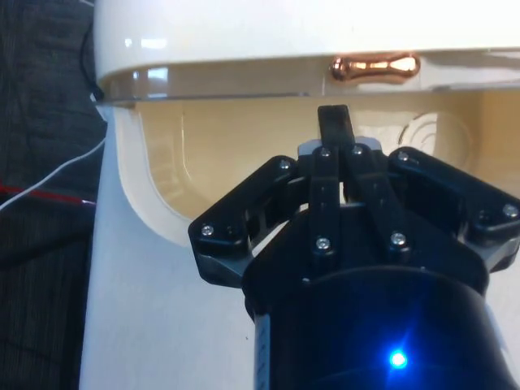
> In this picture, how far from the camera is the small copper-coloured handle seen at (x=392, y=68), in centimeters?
I'd estimate 24.2 cm.
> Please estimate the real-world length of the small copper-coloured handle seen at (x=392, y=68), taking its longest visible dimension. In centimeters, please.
around 4.3 cm
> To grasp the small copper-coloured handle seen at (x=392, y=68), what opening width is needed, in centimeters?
1.3 cm
